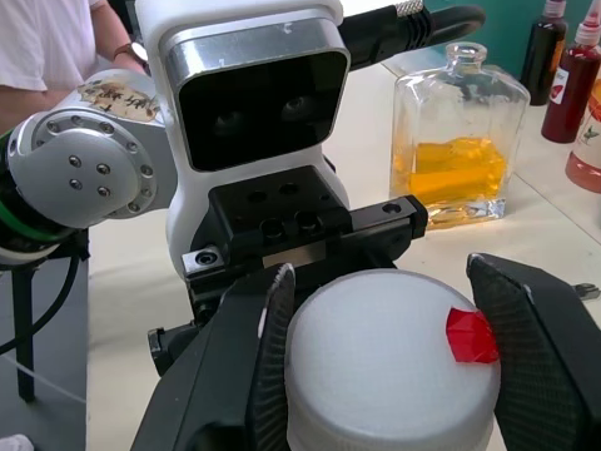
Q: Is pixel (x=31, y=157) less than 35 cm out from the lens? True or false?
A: true
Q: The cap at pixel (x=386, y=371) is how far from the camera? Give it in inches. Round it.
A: Looks like 3 in.
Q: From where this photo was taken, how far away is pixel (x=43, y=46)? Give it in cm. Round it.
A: It's roughly 87 cm from the lens.
